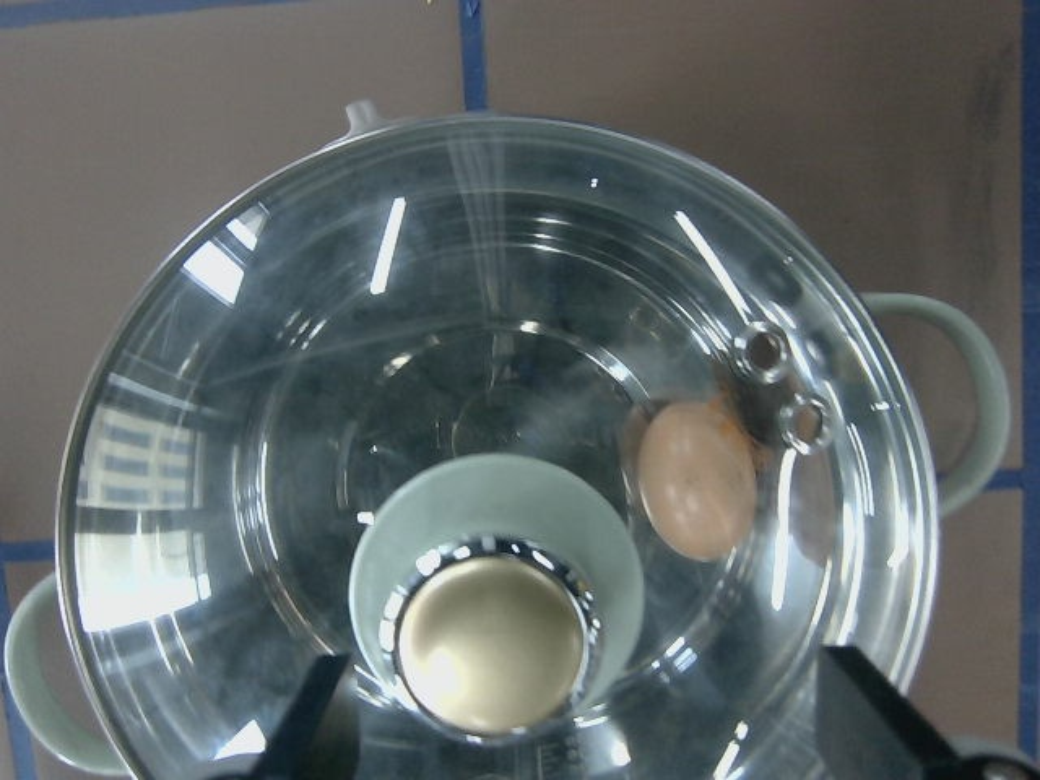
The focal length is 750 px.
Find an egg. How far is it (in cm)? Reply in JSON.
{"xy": [694, 462], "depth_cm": 26.4}
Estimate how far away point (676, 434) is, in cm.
26.9
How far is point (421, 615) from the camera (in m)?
0.154
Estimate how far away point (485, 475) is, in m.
0.174
